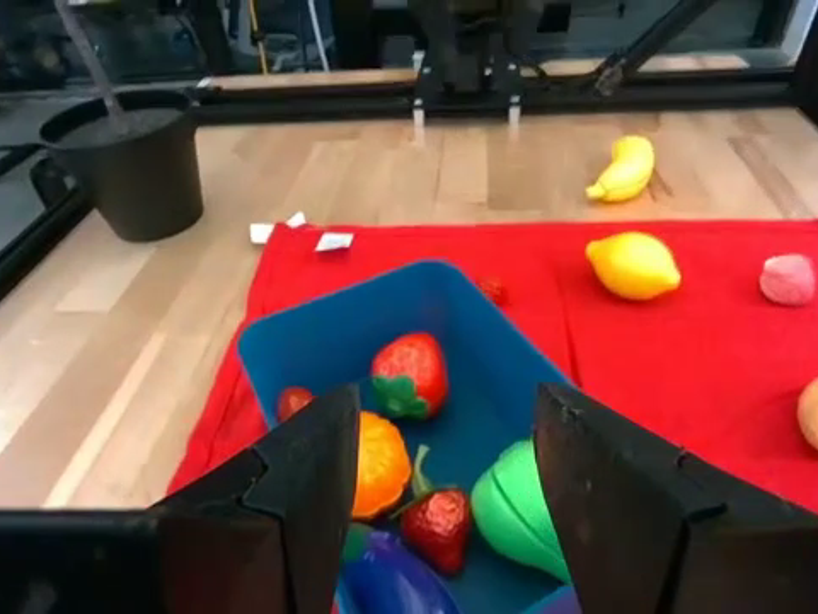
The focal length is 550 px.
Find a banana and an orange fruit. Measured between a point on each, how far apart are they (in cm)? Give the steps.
Banana: pixel (619, 186), depth: about 46.1 cm
Orange fruit: pixel (384, 468), depth: about 25.5 cm
Gap across the image: about 26.1 cm
Depth gap = 46.1 - 25.5 = 20.6 cm
Straight-line distance = sqrt(gap across the image^2 + depth gap^2) = sqrt(26.1^2 + 20.6^2) = 33.3 cm
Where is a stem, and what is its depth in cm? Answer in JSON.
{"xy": [115, 113], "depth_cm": 44.6}
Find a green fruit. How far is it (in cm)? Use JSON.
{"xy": [513, 519], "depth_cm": 22.5}
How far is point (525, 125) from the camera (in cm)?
60.6
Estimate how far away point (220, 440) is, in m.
0.314
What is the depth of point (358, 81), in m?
0.733
